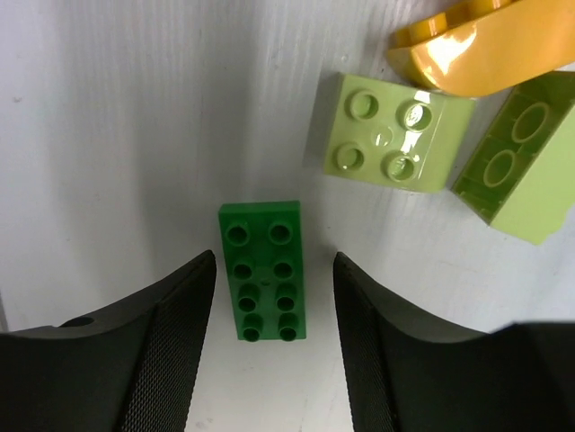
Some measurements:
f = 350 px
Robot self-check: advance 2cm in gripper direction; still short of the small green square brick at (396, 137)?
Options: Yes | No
No
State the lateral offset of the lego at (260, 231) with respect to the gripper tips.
left by 0.4cm
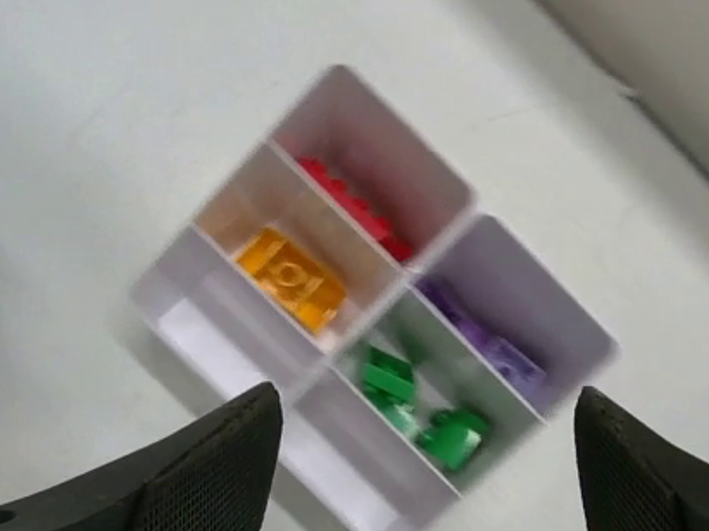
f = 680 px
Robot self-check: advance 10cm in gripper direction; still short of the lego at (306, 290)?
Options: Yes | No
Yes
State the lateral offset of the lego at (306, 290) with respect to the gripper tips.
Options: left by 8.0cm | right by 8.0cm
left by 8.0cm
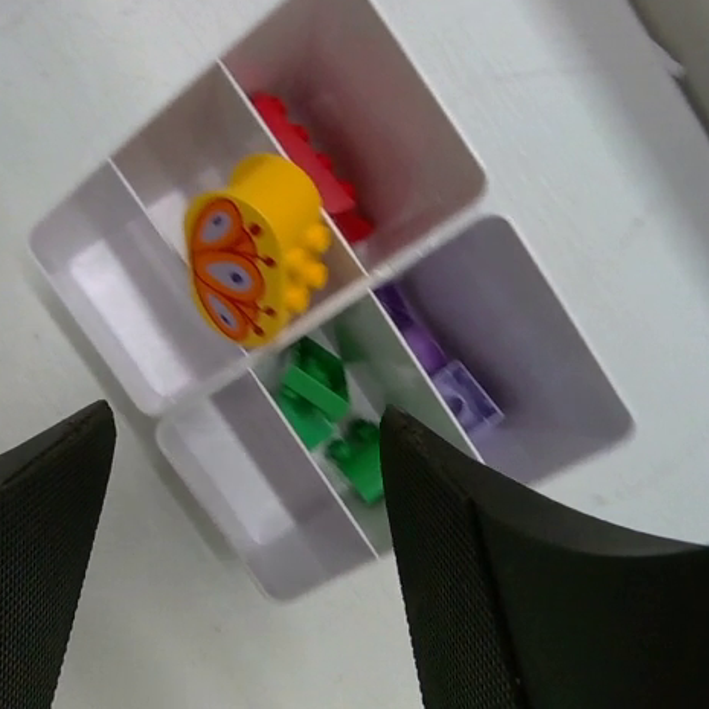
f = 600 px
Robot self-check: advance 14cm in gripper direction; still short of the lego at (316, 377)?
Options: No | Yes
No
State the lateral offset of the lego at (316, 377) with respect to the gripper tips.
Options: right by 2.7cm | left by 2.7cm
right by 2.7cm
